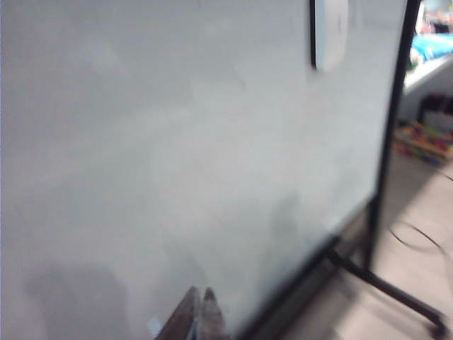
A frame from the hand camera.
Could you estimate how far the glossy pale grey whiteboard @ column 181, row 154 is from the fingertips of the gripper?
Measured from the fingertips, the glossy pale grey whiteboard is 315 millimetres away.
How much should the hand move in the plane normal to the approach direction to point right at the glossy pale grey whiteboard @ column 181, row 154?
The sideways and vertical offset from the gripper's axis to the glossy pale grey whiteboard @ column 181, row 154 is 57 millimetres left and 96 millimetres down.
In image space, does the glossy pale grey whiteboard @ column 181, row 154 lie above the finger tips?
Yes.
